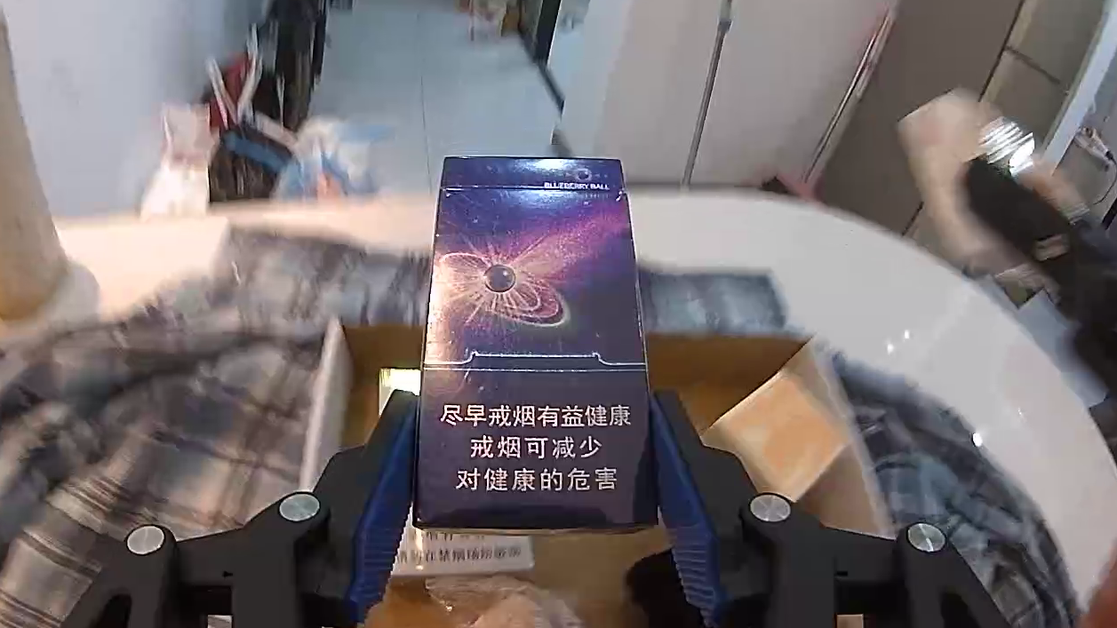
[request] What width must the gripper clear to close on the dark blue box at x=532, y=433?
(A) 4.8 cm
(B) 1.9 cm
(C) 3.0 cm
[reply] A
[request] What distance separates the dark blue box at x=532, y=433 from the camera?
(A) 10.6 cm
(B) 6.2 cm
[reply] A
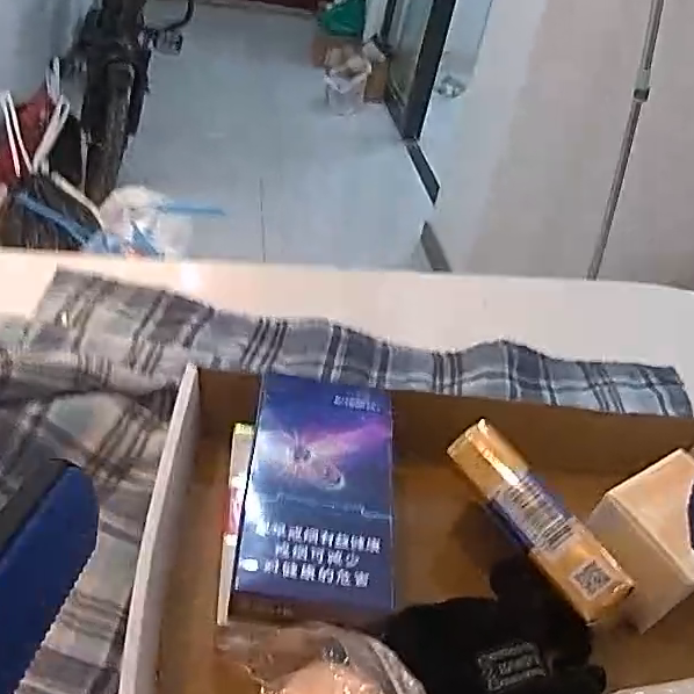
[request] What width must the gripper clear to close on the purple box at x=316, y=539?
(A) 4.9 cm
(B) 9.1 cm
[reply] A
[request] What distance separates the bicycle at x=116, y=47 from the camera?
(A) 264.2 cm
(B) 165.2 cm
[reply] B
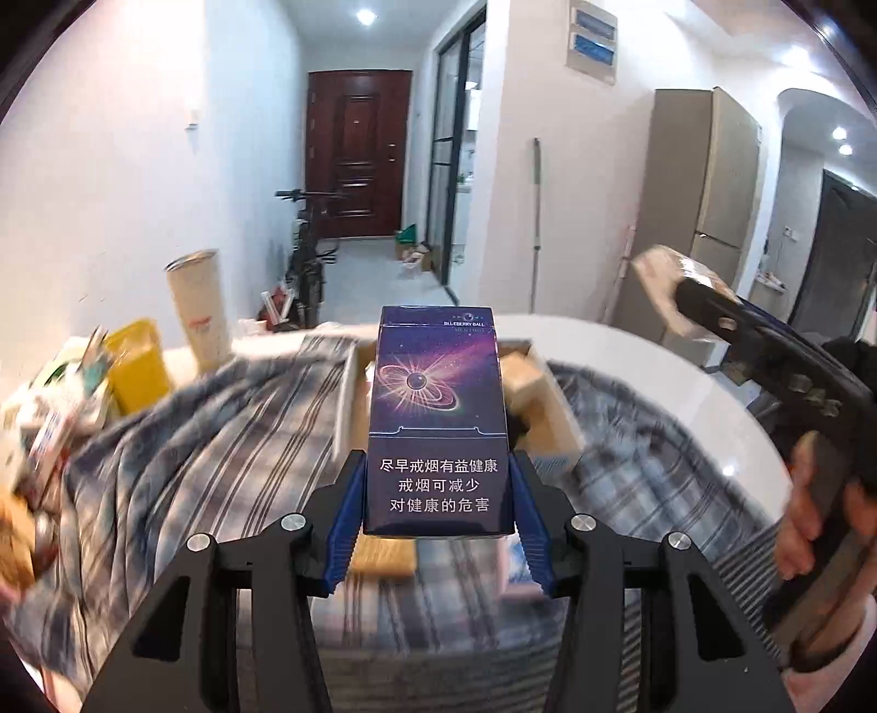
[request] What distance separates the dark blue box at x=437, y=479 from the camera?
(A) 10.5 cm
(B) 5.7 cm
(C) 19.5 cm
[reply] A
